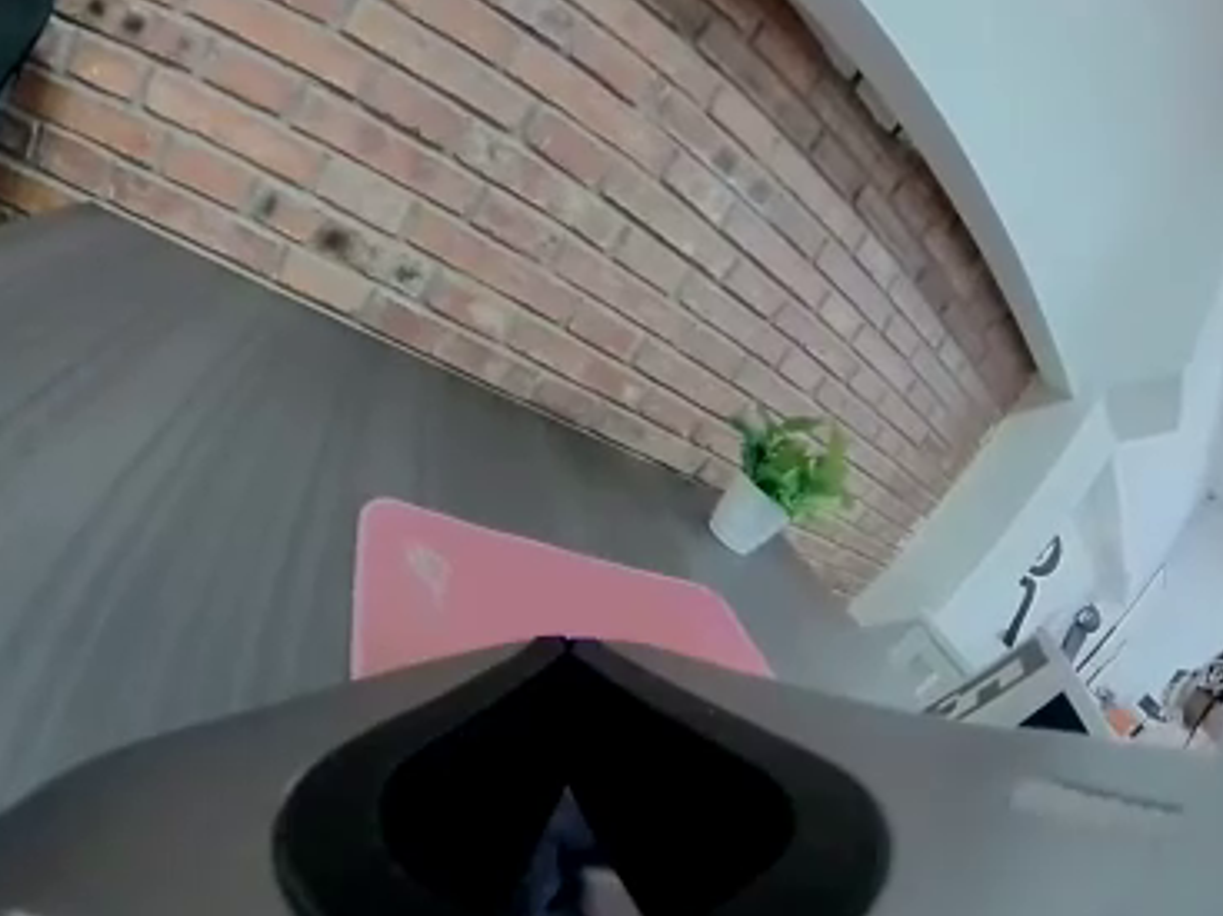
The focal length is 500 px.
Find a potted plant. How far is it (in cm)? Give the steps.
Position in the image: (791, 477)
Edges: (778, 421), (778, 531)
Apparent size = 531 − 421 = 110 px
Physical size ≈ 15.3 cm
Depth = focal length × physical size / apparent size = 500 × 15.3 / 110 = 69.5 cm
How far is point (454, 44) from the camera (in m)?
0.496
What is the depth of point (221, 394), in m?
0.345
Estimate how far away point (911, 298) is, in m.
0.825
